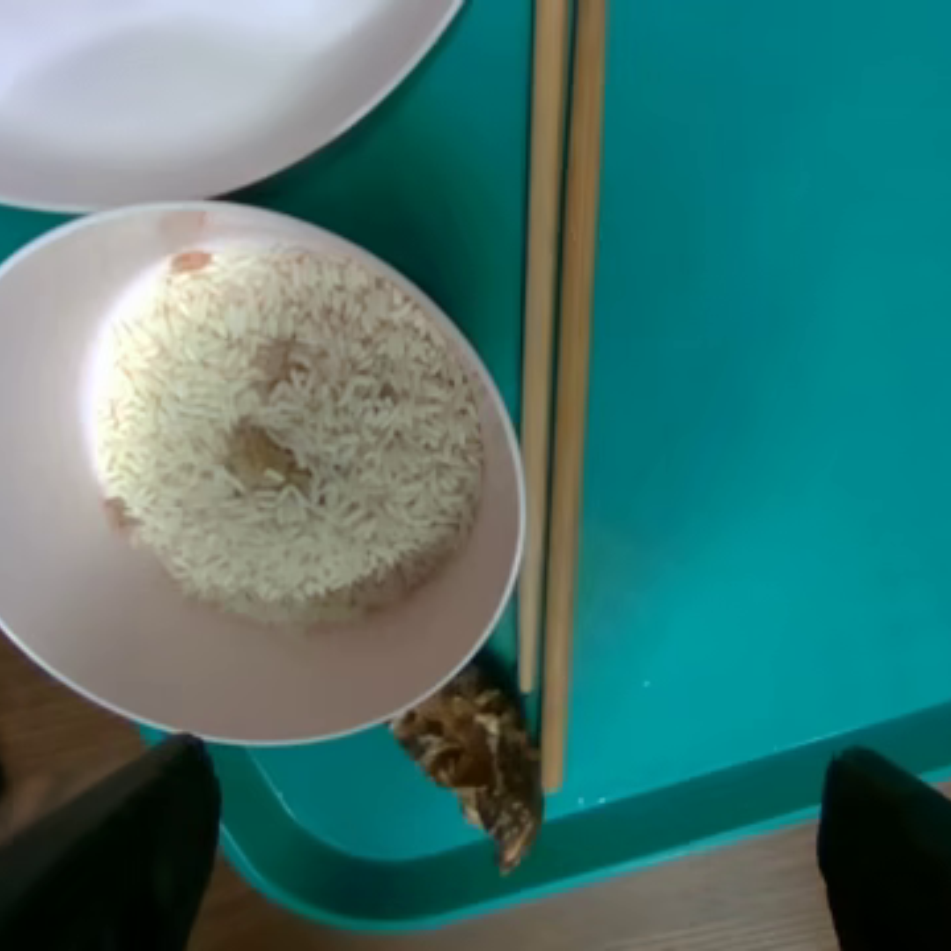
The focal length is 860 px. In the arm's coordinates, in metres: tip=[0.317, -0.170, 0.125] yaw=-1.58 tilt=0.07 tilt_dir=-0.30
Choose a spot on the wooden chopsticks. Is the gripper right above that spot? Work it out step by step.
Wooden chopsticks: pixel (561, 371)
Going straight down, the gripper lands at: (511, 480)
Gap right in the image: about 0.012 m
Gap up in the image: about 0.013 m
Image right, in the arm's axes = (cos(yaw), sin(yaw)) = (cos(-1.58), sin(-1.58)) = (-0.009, -1.000)
Image up, in the arm's axes = (-sin(yaw), cos(yaw)) = (1.000, -0.009)
Move = gap right * image right + gap up * image up = 0.012 * (-0.009, -1.000) + 0.013 * (1.000, -0.009) = (0.013, -0.012) m
Goal = tip + move = (0.317, -0.170) + (0.013, -0.012) = (0.330, -0.182) m
Length of the move = sqrt(0.013^2 + (-0.012)^2) = 0.018 m
Lined up (within 0.02 m)? 0.018 < 0.02, so yes
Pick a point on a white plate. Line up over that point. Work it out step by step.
White plate: pixel (72, 93)
Going straight down, the gripper lands at: (511, 480)
Gap right in the image: about -0.093 m
Gap up in the image: about 0.073 m
Image right, in the arm's axes = (cos(yaw), sin(yaw)) = (cos(-1.58), sin(-1.58)) = (-0.009, -1.000)
Image up, in the arm's axes = (-sin(yaw), cos(yaw)) = (1.000, -0.009)
Move = gap right * image right + gap up * image up = -0.093 * (-0.009, -1.000) + 0.073 * (1.000, -0.009) = (0.074, 0.092) m
Goal = tip + move = (0.317, -0.170) + (0.074, 0.092) = (0.391, -0.078) m
Length of the move = sqrt(0.074^2 + 0.092^2) = 0.118 m
Lined up before moving (within 0.02 m)? 0.118 >= 0.02, so no
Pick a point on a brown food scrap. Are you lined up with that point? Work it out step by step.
Brown food scrap: pixel (479, 762)
Going straight down, the gripper lands at: (511, 480)
Gap right in the image: about -0.008 m
Gap up in the image: about -0.092 m
Image right, in the arm's axes = (cos(yaw), sin(yaw)) = (cos(-1.58), sin(-1.58)) = (-0.009, -1.000)
Image up, in the arm's axes = (-sin(yaw), cos(yaw)) = (1.000, -0.009)
Move = gap right * image right + gap up * image up = -0.008 * (-0.009, -1.000) + (-0.092) * (1.000, -0.009) = (-0.092, 0.009) m
Goal = tip + move = (0.317, -0.170) + (-0.092, 0.009) = (0.225, -0.161) m
Length of the move = sqrt((-0.092)^2 + 0.009^2) = 0.092 m
Lined up (within 0.02 m)? 0.092 >= 0.02, so no
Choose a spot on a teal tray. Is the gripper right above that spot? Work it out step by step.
Teal tray: pixel (917, 397)
Going straight down, the gripper lands at: (511, 480)
Gap right in the image: about 0.103 m
Gap up in the image: about 0.006 m
Image right, in the arm's axes = (cos(yaw), sin(yaw)) = (cos(-1.58), sin(-1.58)) = (-0.009, -1.000)
Image up, in the arm's axes = (-sin(yaw), cos(yaw)) = (1.000, -0.009)
Move = gap right * image right + gap up * image up = 0.103 * (-0.009, -1.000) + 0.006 * (1.000, -0.009) = (0.005, -0.103) m
Goal = tip + move = (0.317, -0.170) + (0.005, -0.103) = (0.322, -0.273) m
Length of the move = sqrt(0.005^2 + (-0.103)^2) = 0.103 m
Lined up (within 0.02 m)? 0.103 >= 0.02, so no
